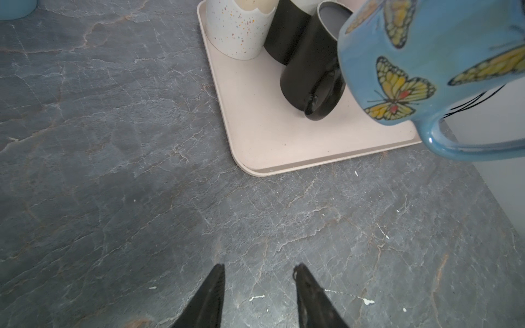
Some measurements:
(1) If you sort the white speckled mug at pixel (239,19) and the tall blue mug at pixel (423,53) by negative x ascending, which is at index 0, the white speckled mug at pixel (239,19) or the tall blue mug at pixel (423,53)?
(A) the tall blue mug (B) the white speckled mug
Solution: (A)
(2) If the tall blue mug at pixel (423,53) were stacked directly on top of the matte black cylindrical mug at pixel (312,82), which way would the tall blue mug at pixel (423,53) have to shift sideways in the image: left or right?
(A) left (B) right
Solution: (A)
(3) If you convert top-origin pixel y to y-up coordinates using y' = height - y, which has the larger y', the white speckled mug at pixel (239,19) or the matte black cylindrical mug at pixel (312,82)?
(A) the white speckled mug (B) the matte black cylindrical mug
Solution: (A)
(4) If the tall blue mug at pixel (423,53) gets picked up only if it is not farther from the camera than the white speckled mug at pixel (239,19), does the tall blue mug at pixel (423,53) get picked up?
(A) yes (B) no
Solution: (A)
